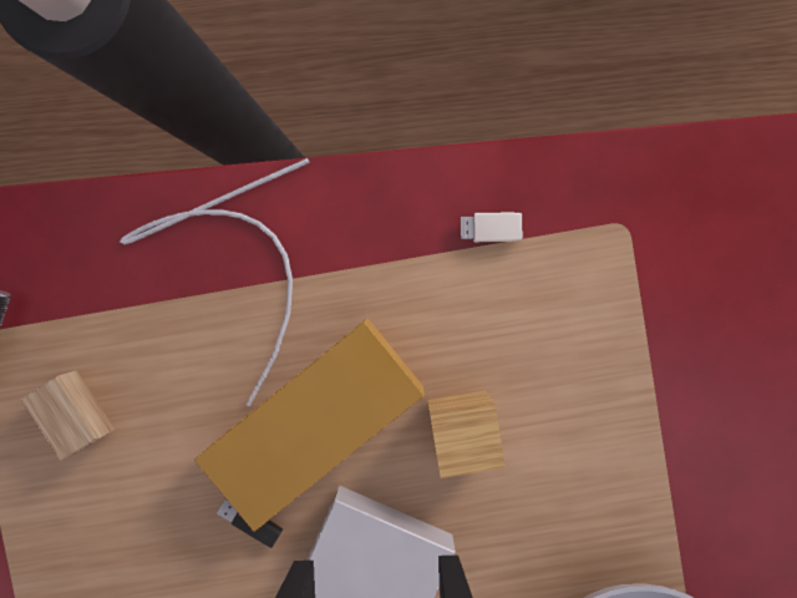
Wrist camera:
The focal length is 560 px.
**Determine the left-right offset of the block at pixel column 466, row 434 from the fingertips. Report lengths in cm. Format: JSON Positive means right.**
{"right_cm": 4.6}

**What is the two-direction offset between the gripper axis and the plug (cm)? Format: JSON Count right and down as positive.**
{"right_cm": 6.6, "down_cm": -11.5}

**The USB stick, left or right of the fingertips, and how much (cm)? Format: JSON Count right as positive.**
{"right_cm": -8.6}

